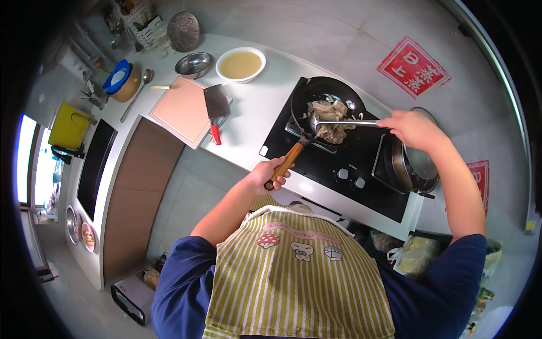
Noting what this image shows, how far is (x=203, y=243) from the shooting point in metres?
0.328

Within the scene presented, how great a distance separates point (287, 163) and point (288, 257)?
0.944ft

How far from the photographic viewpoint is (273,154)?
0.716m

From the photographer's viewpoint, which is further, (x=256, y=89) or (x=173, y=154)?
(x=173, y=154)

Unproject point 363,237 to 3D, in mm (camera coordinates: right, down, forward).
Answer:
(660, 506, 1223)

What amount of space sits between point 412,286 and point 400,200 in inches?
26.39

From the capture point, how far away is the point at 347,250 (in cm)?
28.6

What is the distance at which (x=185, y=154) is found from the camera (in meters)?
1.412

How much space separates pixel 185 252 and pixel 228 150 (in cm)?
46.7

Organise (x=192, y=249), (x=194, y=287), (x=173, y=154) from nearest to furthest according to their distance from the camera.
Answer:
(x=194, y=287) < (x=192, y=249) < (x=173, y=154)

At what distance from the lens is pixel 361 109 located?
612 millimetres

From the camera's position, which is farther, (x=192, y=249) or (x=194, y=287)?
(x=192, y=249)

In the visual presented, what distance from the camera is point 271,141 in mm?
699

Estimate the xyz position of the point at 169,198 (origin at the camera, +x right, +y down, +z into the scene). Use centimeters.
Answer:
(-104.0, 21.8, 134.6)

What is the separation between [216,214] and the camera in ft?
1.280

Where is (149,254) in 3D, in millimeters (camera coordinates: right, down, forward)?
(-1301, 785, 1186)

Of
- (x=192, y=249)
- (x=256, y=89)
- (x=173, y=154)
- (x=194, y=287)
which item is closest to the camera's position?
(x=194, y=287)

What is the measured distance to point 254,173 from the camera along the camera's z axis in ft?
1.455

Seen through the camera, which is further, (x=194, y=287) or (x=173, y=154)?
(x=173, y=154)

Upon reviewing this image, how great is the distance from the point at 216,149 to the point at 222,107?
17.7cm

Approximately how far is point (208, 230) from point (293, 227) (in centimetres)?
19.5

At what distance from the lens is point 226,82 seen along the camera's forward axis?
0.689 m

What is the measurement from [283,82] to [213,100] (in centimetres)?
33.6
